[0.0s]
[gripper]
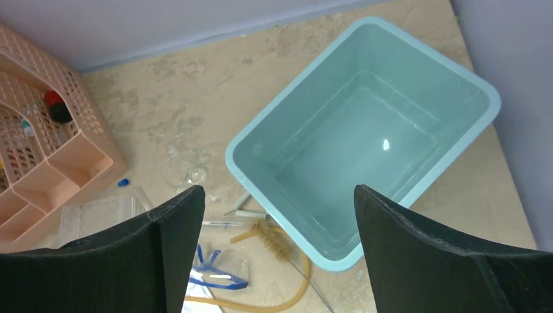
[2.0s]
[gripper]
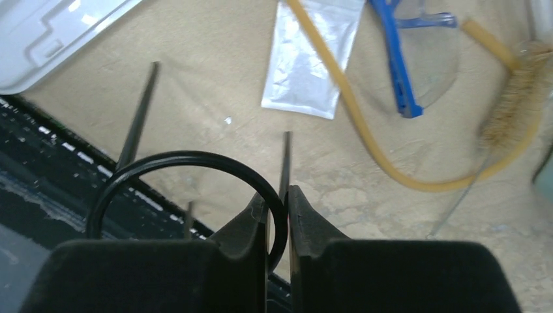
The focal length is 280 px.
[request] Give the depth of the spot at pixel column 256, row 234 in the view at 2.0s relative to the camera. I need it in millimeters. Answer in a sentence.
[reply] It's 83 millimeters away.
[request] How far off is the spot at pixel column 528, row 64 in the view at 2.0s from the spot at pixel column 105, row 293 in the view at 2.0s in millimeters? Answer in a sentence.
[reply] My estimate is 298 millimeters.
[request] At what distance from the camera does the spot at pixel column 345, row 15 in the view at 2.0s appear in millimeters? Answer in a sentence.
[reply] I'd estimate 200 millimeters.
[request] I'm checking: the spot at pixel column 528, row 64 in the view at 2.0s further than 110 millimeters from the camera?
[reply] Yes.
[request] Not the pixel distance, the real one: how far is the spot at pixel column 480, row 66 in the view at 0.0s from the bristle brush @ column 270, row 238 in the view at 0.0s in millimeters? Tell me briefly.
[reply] Estimated: 467 millimeters.
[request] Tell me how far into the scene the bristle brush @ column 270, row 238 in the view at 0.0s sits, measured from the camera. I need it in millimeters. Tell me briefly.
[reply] About 473 millimeters.
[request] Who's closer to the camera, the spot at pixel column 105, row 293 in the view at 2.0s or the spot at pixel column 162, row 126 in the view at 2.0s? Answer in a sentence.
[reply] The spot at pixel column 105, row 293 in the view at 2.0s is the nearer one.
